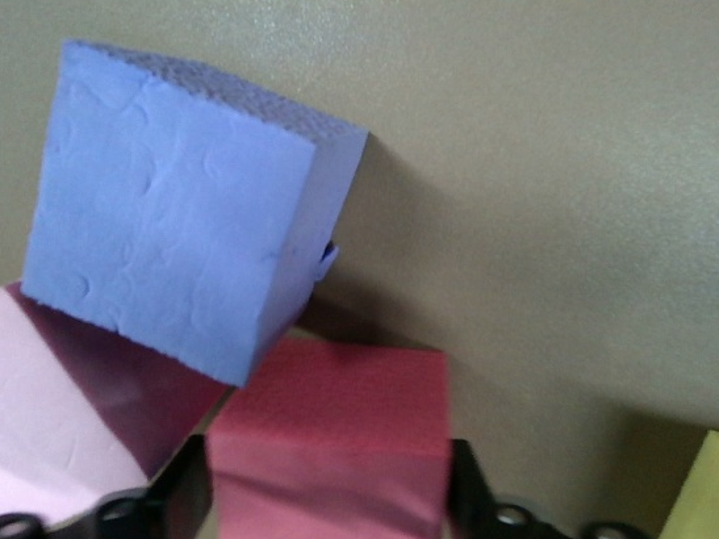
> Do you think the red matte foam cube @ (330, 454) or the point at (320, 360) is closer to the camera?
The red matte foam cube @ (330, 454).
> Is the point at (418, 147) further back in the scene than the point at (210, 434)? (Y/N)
Y.
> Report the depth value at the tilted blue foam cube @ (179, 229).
Approximately 4.4 in.
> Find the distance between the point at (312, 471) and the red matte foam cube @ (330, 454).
Approximately 0.3 in.
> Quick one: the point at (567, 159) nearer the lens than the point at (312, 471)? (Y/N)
N.
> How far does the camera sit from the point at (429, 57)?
Approximately 5.9 in.
